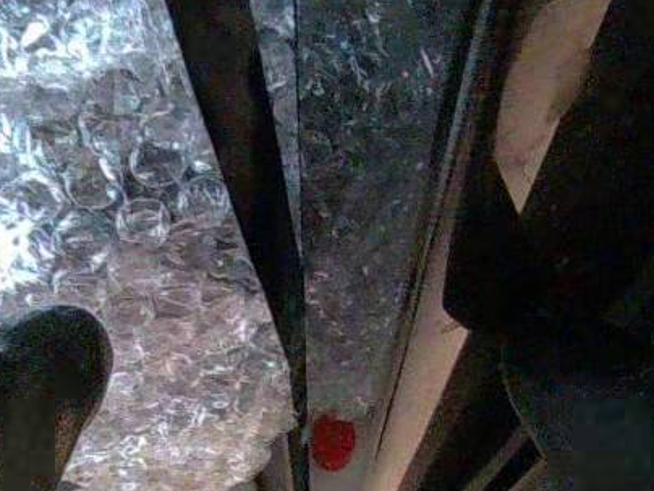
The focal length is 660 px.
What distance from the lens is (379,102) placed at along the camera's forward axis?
0.309 feet

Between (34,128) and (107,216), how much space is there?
0.018 m

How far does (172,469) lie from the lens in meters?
0.154

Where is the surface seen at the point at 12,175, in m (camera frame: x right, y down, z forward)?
(-0.048, -0.011, 0.095)

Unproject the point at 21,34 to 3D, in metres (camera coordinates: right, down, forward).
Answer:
(-0.040, -0.027, 0.082)

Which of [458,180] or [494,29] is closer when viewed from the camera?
[494,29]

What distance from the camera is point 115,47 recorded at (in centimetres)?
8.4

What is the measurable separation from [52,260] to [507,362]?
0.240 ft

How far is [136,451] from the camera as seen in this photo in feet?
0.480

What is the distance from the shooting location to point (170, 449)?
0.148 metres

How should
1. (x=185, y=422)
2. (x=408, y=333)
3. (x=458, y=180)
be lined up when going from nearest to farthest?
(x=458, y=180) → (x=408, y=333) → (x=185, y=422)

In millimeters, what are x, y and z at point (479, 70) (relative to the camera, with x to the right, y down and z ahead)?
(15, -18, 69)

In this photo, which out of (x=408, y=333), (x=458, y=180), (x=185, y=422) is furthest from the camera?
(x=185, y=422)

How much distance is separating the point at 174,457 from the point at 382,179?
9.0cm

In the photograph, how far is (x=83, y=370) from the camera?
0.294 feet

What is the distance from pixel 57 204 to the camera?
9.9 centimetres

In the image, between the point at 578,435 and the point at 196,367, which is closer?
the point at 578,435

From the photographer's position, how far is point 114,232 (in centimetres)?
10.3

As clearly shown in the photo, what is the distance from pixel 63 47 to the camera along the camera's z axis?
0.083m

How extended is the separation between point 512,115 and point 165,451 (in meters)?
0.112

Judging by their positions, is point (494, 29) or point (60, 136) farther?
point (60, 136)

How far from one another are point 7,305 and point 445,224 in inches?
2.86

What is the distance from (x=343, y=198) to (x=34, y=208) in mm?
49
